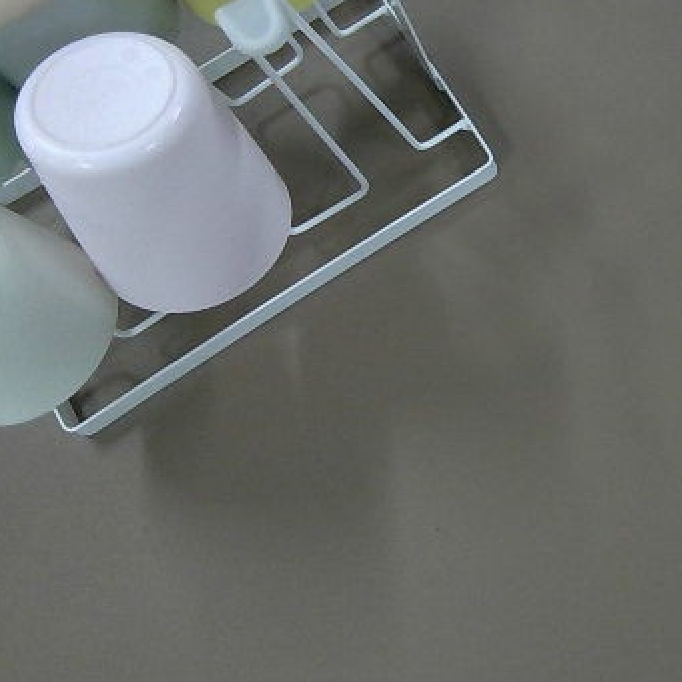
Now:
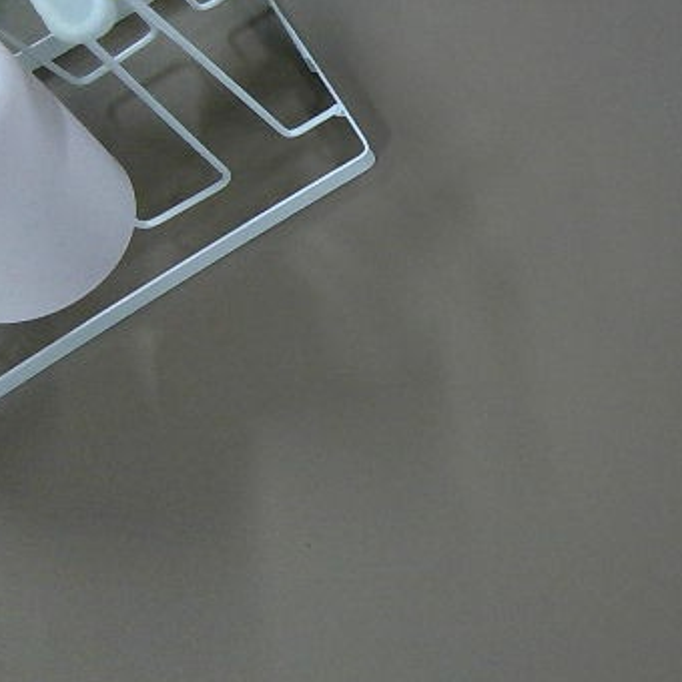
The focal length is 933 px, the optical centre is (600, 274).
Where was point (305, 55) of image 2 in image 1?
[435, 74]
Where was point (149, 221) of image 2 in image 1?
[296, 227]
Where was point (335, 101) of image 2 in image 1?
[462, 116]
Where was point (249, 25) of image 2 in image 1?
[382, 49]
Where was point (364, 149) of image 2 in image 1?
[488, 160]
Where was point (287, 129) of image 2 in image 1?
[419, 142]
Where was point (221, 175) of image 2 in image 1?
[360, 185]
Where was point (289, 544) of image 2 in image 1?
[421, 527]
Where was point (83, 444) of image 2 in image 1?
[236, 431]
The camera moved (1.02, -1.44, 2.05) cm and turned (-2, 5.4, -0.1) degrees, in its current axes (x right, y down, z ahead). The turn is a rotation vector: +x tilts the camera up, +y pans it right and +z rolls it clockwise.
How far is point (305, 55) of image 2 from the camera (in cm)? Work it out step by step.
In image 1: (435, 74)
Lens distortion: small
Corrected for the turn = (435, 74) rotated by (2, -5.4, 0.1) degrees = (341, 35)
Shift in x = 341 − 305 = 36 px
Pixels from centre = 341 − 600 = -259 px
Depth = (focal length × move right − pixels from centre × move ahead) / shift = (933 × 1.02 − (-259) × 2.05) / 36 = (951.66 − (-530.95)) / 36 = 1482.61 / 36 = 41.2 cm
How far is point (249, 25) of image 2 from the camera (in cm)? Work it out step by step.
In image 1: (382, 49)
Lens distortion: small
Corrected for the turn = (382, 49) rotated by (2, -5.4, 0.1) degrees = (285, 7)
Shift in x = 285 − 249 = 36 px
Pixels from centre = 285 − 600 = -315 px
Depth = (focal length × move right − pixels from centre × move ahead) / shift = (933 × 1.02 − (-315) × 2.05) / 36 = (951.66 − (-645.75)) / 36 = 1597.41 / 36 = 44.4 cm
